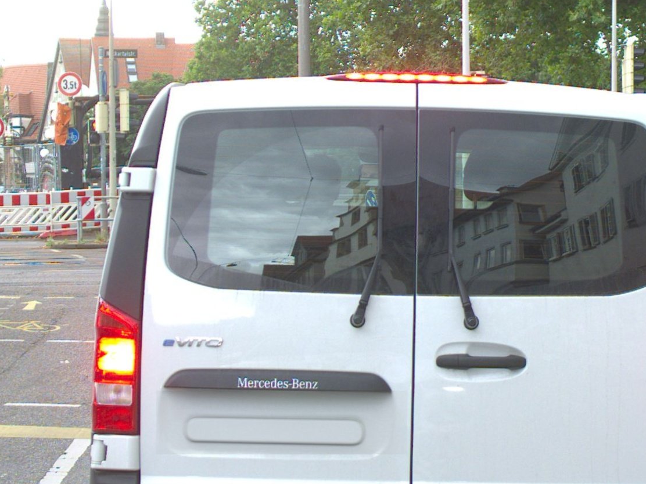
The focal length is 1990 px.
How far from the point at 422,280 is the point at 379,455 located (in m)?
0.49

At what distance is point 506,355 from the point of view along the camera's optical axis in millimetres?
5447

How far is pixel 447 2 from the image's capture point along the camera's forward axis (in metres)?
48.5

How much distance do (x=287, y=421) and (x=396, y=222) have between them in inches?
24.4

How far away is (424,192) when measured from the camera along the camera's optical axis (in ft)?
17.8

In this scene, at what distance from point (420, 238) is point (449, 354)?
327 mm

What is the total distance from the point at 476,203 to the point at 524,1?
39743 millimetres

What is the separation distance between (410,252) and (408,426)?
1.56ft

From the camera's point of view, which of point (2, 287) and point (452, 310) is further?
point (2, 287)

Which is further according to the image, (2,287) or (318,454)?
(2,287)

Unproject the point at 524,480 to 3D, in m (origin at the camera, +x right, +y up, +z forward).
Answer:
(0.55, -0.65, 5.42)

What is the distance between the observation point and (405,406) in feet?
17.9

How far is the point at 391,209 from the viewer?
5.37m

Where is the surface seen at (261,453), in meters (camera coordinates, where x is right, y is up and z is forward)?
(-0.17, -0.57, 5.43)

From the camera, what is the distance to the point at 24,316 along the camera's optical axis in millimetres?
20976

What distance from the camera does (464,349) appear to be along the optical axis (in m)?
5.42

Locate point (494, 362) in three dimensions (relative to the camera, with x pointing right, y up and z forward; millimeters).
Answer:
(468, -326, 5407)

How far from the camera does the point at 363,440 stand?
5492 mm

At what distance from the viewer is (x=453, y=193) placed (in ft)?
17.8

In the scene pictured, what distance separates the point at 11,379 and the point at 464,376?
32.9ft
